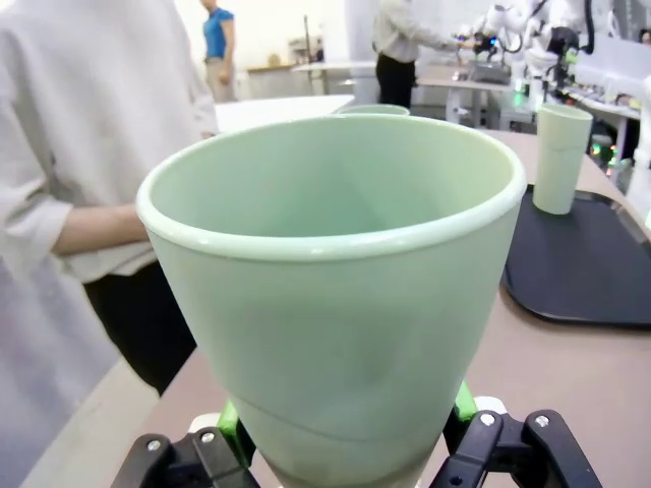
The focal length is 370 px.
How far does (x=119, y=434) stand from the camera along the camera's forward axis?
1.163 metres

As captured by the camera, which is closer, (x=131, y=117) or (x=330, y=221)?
(x=330, y=221)

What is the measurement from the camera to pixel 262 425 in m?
0.079

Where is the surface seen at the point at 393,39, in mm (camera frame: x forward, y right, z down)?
(2033, 431, -1322)

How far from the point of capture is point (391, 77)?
2.264m

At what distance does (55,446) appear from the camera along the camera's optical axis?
3.499ft

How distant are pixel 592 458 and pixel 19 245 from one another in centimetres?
64.1

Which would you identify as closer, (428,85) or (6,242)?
(6,242)

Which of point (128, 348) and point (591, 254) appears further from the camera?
point (128, 348)

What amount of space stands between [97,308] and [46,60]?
402 mm

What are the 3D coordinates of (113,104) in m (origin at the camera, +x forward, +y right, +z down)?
(0.432, -0.293, -0.205)

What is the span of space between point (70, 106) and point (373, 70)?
3432 millimetres

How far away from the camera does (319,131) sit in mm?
107

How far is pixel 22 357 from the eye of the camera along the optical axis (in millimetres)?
1226

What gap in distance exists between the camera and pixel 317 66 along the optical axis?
317.9 centimetres

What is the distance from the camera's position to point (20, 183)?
353mm

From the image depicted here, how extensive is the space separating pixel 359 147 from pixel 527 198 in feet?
1.817

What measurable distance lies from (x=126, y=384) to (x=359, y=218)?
164.0 cm

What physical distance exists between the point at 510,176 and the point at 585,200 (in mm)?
627

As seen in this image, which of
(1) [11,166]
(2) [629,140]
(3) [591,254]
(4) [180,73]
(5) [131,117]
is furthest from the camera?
(2) [629,140]

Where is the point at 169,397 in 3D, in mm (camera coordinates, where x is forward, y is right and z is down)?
(294, -138, 130)

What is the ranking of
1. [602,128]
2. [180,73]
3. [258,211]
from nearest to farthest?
[258,211] < [180,73] < [602,128]

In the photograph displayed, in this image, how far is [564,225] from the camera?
0.474 m
